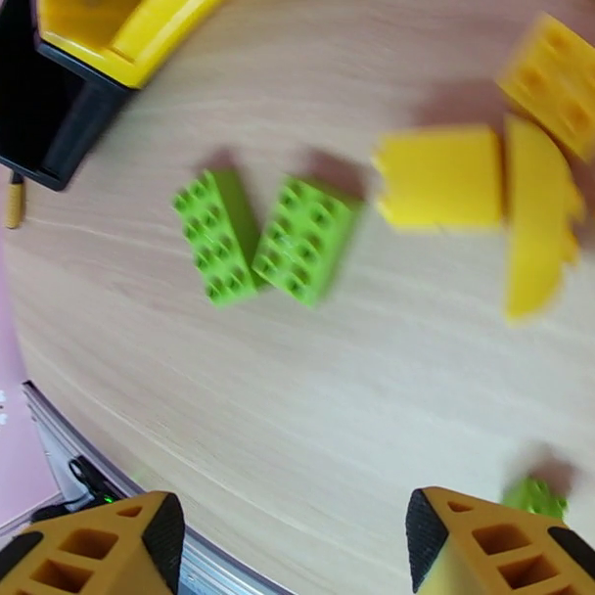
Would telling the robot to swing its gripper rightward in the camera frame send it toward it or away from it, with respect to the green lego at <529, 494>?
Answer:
toward it
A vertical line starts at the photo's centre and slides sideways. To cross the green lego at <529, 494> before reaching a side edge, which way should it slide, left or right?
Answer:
right
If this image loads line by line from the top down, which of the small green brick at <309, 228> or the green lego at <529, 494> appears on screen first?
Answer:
the small green brick
